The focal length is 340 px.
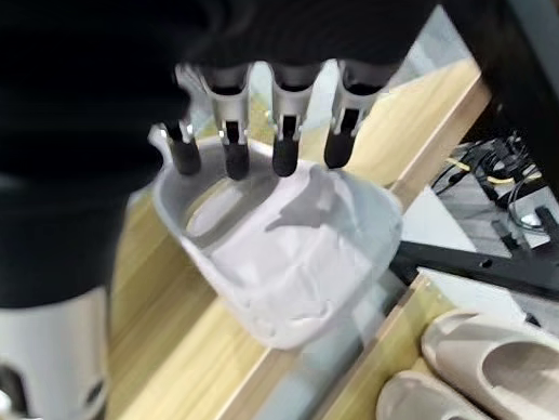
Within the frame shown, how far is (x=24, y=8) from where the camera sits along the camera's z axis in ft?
0.132

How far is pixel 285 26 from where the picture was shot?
6.8cm

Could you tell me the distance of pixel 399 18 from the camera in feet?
0.242

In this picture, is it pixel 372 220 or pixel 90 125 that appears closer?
pixel 90 125

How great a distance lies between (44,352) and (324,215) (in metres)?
0.107

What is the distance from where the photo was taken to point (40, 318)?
2.29 inches

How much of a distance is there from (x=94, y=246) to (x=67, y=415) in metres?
0.041

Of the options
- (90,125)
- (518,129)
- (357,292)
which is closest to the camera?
(90,125)

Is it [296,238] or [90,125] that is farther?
[296,238]

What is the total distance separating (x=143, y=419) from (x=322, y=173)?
173 mm

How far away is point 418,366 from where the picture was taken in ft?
1.473

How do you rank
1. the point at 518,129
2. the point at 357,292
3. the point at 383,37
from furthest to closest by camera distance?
the point at 518,129 → the point at 357,292 → the point at 383,37

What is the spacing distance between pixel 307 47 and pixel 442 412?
390mm

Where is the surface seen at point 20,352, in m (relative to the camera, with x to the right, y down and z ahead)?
(-0.047, 0.026, 0.059)

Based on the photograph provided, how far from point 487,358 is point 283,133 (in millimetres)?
385

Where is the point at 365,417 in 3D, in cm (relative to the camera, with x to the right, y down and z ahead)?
(11.2, 26.8, 43.2)

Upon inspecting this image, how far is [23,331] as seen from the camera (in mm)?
58

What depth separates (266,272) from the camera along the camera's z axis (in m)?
0.137

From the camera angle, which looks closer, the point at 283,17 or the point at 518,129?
the point at 283,17

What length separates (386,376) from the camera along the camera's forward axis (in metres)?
0.439

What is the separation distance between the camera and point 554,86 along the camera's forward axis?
156 mm

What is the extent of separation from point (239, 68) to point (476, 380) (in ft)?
1.357

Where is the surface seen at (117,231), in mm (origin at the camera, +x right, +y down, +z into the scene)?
(-31, 4, 63)
